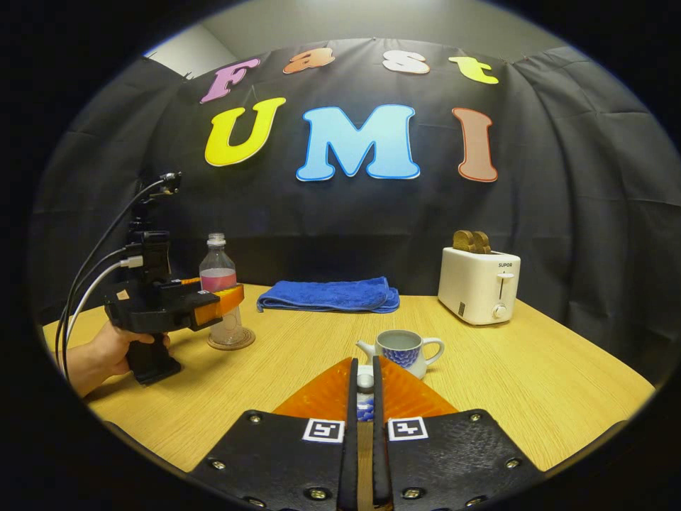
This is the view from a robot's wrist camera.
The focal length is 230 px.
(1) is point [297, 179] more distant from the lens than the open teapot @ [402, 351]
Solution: Yes.
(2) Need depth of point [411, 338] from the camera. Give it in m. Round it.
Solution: 0.26 metres.
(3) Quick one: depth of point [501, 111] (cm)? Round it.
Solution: 51 centimetres.
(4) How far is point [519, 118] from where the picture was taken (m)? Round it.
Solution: 0.49 metres.
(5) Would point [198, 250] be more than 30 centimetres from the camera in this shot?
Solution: Yes.
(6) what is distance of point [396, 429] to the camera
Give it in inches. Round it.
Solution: 2 inches.
